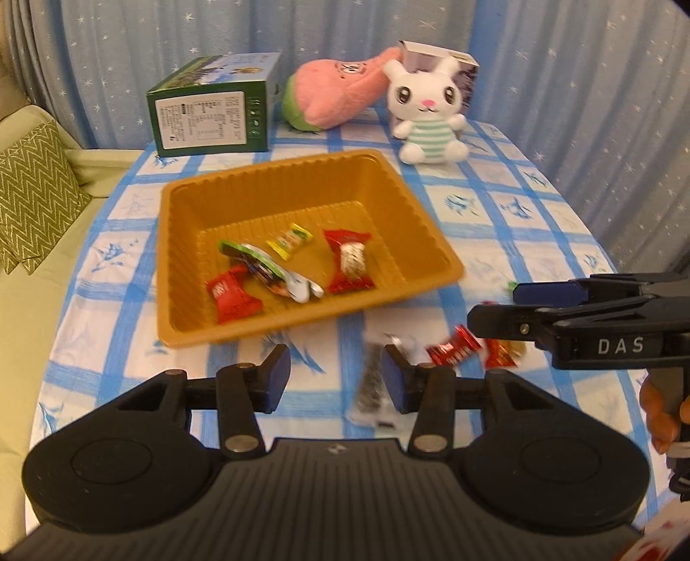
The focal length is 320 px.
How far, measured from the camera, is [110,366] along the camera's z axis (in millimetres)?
251

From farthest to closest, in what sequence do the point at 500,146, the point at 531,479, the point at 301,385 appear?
the point at 500,146
the point at 301,385
the point at 531,479

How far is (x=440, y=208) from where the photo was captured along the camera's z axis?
1.434 ft

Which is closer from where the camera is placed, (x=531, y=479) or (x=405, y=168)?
(x=531, y=479)

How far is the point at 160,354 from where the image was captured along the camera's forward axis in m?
0.27

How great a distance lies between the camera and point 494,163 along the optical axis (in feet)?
1.82

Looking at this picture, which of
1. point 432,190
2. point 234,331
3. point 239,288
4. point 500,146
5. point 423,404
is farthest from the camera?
point 500,146

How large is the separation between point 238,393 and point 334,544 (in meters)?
0.05

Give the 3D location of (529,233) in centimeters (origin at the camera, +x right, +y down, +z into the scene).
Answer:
(29.4, -6.0, 42.6)

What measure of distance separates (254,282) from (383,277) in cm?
13.9

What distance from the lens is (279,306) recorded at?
31.4 centimetres

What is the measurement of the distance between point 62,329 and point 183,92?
0.38 meters

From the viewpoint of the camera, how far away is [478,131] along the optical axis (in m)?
0.66

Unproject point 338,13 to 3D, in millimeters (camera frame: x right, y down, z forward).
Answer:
(4, -623, 588)

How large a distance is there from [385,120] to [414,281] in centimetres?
49.2

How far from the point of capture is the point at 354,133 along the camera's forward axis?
571 millimetres

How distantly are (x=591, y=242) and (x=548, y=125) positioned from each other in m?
0.42

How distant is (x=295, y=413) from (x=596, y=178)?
104.4 cm

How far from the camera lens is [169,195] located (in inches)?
12.38

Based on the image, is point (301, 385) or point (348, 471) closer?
point (348, 471)

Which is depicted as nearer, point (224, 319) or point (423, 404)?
point (423, 404)

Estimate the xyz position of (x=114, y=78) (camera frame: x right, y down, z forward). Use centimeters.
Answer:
(-76.0, -66.2, 74.6)

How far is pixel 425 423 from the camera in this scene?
2.66 inches
